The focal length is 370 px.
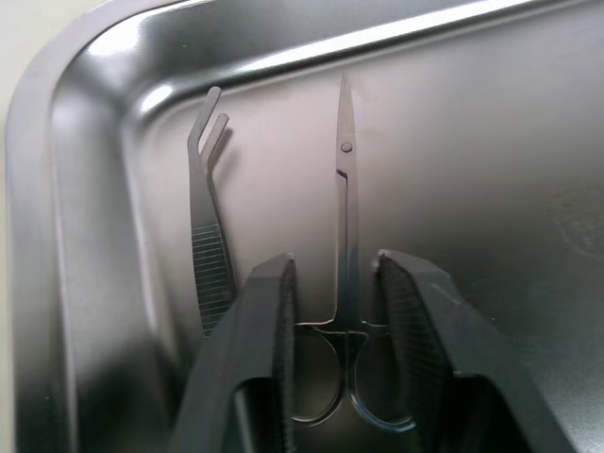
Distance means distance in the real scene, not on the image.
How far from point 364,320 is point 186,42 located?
0.342 ft

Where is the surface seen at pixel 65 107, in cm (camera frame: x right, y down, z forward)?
(-6.9, -3.5, 10.7)

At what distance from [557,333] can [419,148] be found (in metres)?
0.07

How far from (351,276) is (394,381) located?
0.03 meters

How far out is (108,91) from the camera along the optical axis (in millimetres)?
119

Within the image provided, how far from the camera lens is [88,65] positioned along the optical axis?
4.46 inches

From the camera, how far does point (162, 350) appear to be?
98 mm

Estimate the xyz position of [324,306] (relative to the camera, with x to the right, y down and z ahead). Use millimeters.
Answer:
(6, 22, 100)

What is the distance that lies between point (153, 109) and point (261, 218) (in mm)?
55

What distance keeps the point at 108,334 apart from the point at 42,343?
0.01 m

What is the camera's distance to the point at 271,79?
0.13 metres

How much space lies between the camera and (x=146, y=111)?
0.13 meters

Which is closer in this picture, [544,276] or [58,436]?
[58,436]

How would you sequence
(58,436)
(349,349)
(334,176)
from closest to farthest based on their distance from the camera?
(58,436)
(349,349)
(334,176)

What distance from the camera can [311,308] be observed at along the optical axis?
0.328 ft

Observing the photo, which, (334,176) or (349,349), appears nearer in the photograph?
(349,349)

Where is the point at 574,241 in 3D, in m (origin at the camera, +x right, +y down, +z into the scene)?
(0.077, 0.004, 0.103)

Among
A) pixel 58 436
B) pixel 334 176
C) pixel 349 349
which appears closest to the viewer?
pixel 58 436

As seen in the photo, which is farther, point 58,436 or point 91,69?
point 91,69

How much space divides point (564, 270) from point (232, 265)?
0.305 ft

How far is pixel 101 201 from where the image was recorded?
10.7 centimetres

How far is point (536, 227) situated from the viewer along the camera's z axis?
0.348 feet

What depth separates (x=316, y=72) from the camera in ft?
0.43
